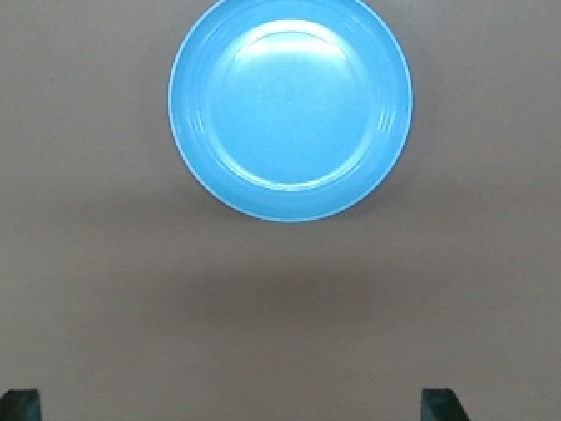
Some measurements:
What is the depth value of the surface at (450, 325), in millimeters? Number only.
577
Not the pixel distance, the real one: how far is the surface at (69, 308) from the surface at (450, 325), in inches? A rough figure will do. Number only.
13
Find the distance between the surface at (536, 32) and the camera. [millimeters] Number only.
525
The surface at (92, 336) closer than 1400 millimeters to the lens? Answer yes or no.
yes
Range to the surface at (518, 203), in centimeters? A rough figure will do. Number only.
55
